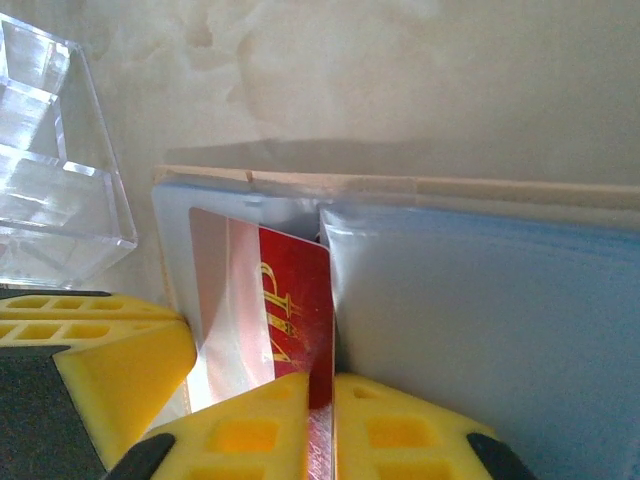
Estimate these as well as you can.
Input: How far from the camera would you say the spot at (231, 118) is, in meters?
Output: Looks like 0.114 m.
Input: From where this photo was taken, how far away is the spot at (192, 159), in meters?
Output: Maybe 0.131 m.
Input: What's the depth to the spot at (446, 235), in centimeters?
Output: Looks like 7.0 cm.
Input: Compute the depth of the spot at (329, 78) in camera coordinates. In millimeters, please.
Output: Somewhere near 89 mm.
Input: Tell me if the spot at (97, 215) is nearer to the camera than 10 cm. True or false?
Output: False.
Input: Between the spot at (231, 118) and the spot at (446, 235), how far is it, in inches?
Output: I'd say 2.9 in.
